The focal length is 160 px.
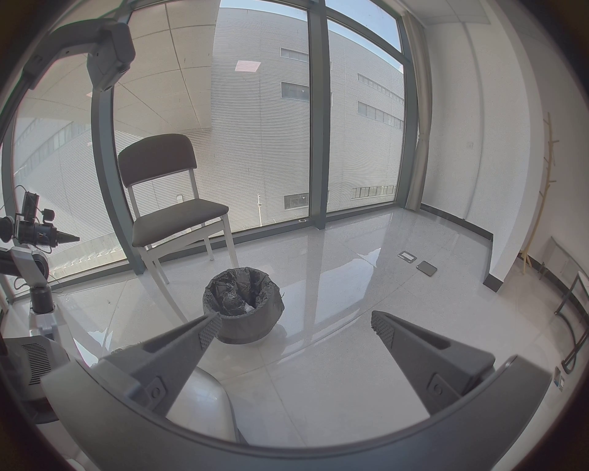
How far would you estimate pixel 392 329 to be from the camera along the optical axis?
70 millimetres

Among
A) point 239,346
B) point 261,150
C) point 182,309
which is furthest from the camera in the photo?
point 261,150

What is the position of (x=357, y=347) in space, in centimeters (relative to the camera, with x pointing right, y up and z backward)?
(24.0, -43.2, -50.7)

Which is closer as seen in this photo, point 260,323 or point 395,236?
point 260,323

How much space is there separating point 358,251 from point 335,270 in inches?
11.40

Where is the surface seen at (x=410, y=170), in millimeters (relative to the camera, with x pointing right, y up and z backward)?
(1530, 862, -1725)

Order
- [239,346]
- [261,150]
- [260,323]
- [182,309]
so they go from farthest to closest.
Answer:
[261,150] > [182,309] > [239,346] > [260,323]

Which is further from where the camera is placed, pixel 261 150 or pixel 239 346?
pixel 261 150

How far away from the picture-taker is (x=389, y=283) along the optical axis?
79.4cm

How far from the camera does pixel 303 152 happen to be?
119.0 cm

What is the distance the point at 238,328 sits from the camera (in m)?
0.398

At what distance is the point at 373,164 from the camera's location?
5.182ft

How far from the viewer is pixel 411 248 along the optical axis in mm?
1092

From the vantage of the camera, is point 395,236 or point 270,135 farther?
point 395,236

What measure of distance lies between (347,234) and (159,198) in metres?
1.441

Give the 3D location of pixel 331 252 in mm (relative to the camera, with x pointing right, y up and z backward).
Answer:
(249, -119, -1069)

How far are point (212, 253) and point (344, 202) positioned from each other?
1.319 meters

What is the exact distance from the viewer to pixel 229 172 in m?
1.009

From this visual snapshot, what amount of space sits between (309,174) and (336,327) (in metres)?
1.149

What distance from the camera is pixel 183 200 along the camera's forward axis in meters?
0.934

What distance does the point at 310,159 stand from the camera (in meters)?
1.230

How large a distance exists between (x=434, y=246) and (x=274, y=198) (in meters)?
1.430

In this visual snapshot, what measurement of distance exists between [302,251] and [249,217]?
502 millimetres
